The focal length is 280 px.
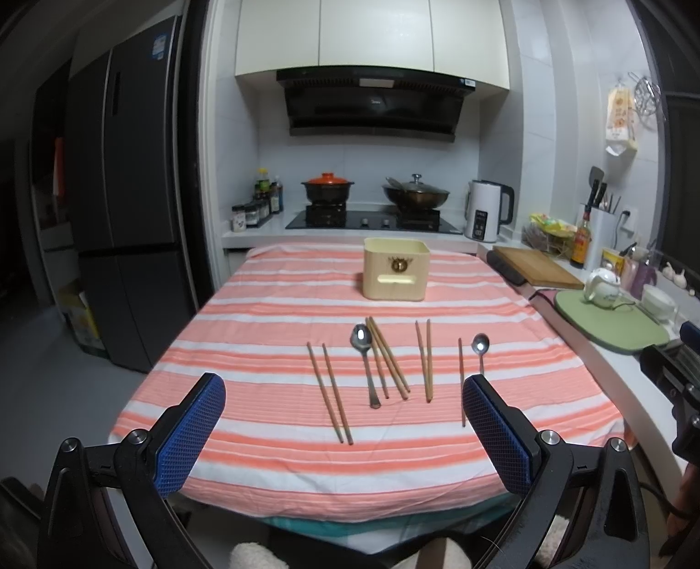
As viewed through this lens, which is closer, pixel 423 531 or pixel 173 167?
pixel 423 531

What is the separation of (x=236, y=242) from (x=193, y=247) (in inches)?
7.23

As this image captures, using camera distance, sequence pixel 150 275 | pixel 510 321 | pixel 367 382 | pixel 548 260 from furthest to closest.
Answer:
pixel 150 275
pixel 548 260
pixel 510 321
pixel 367 382

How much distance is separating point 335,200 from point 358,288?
651mm

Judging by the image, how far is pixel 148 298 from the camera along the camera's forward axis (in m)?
1.11

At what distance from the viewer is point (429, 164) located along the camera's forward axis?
4.840ft

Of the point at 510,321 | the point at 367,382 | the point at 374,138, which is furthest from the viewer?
the point at 374,138

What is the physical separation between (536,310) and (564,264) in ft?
1.40

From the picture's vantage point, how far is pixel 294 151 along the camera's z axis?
1457 mm

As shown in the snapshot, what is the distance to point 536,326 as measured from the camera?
573mm

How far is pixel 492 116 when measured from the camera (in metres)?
1.18

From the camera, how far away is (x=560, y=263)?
881 mm

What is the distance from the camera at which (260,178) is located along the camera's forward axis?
56.71 inches

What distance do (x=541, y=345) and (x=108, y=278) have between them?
178.0 centimetres

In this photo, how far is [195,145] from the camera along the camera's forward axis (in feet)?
2.75

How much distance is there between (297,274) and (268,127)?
1.07m

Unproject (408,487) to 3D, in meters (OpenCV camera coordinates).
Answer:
(0.070, 0.234, 0.262)

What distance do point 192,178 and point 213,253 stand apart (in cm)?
31.1

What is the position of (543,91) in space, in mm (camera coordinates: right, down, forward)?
(878, -881, 828)

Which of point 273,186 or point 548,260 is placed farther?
point 273,186

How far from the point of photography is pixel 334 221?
4.117 feet

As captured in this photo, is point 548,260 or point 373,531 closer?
point 373,531

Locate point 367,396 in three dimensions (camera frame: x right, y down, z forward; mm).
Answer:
(27, 171, 413)
